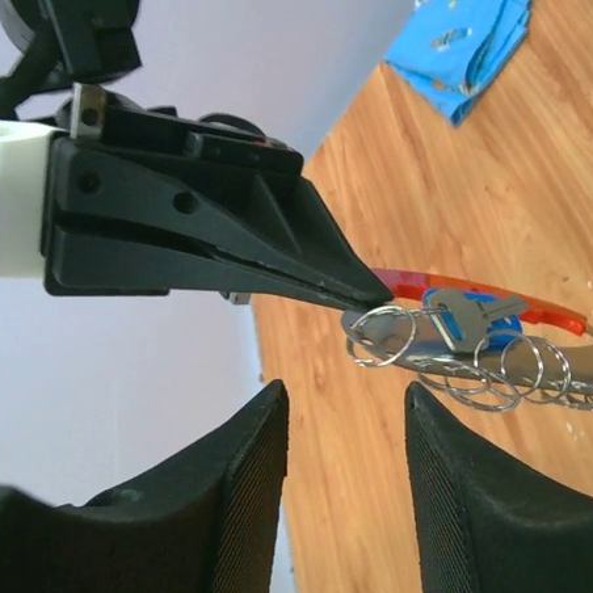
Which side of the red handle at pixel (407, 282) would you tap to send it away from the middle of the picture, left or right? Return JSON.
Answer: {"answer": "left"}
Say someone nudges the red handle straight away from the middle of the picture. Would it slide left or right? Return JSON.
Answer: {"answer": "right"}
Which side should I shove the blue-headed key at pixel (480, 314) from, right or left, so it slides out of the frame across the more distant side edge? Return JSON.
Answer: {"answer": "right"}
